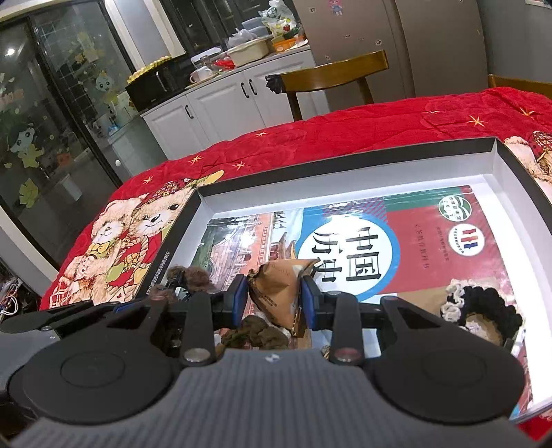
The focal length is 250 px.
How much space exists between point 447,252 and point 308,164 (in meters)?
0.15

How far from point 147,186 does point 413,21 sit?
124.8cm

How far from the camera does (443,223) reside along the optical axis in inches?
6.63

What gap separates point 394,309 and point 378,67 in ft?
2.98

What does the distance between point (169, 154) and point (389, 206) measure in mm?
2101

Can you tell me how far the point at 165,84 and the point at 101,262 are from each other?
1.67 metres

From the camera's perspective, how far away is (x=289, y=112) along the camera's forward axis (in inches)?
62.62

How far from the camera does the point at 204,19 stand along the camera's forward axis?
1.59 m

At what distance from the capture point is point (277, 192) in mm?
256

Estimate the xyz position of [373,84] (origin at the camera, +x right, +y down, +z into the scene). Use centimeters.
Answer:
(48.3, -64.1, 104.6)

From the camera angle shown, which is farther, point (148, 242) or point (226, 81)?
point (226, 81)

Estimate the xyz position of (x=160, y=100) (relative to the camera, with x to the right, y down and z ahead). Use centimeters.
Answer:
(-84.3, -88.6, 165.6)

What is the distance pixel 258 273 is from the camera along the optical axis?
140 millimetres

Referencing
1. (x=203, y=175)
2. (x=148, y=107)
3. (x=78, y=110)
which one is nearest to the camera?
(x=203, y=175)

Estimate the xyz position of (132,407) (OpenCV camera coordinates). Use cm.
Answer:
(-2.7, 3.7, 3.4)

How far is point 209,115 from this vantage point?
5.517 feet

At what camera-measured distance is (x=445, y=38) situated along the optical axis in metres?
0.77

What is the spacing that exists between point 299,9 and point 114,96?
1596 millimetres

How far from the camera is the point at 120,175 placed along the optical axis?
1706 millimetres

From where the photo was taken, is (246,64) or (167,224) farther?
(246,64)

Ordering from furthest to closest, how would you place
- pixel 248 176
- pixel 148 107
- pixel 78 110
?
1. pixel 148 107
2. pixel 78 110
3. pixel 248 176

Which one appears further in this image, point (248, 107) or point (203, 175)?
point (248, 107)

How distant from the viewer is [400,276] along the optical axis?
0.514 ft
